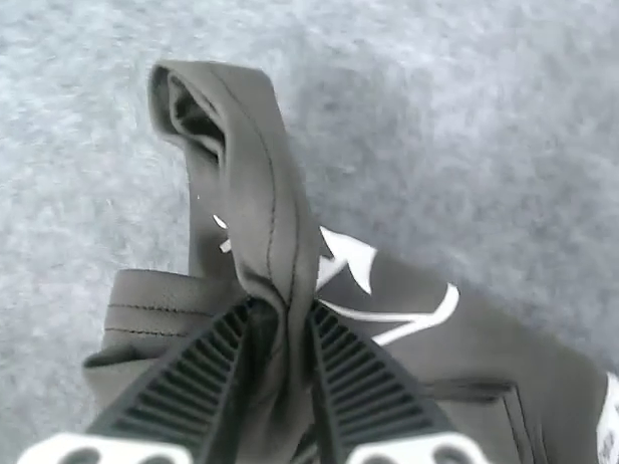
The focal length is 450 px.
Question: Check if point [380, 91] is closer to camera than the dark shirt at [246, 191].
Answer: No

